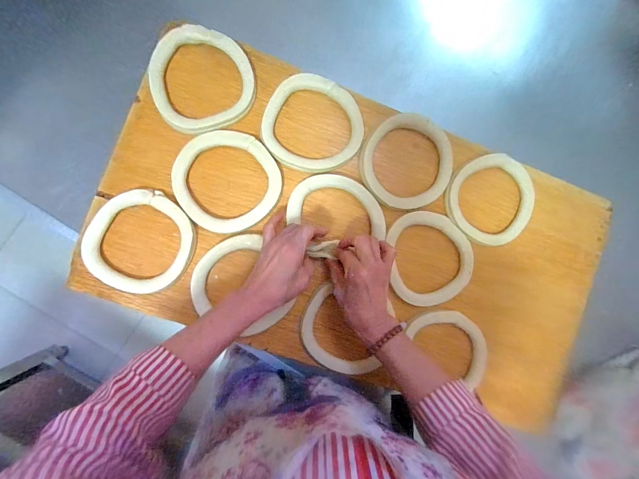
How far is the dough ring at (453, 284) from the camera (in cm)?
44.9
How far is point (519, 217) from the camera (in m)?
0.453
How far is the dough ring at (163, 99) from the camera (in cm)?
41.6
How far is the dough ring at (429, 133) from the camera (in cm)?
45.0
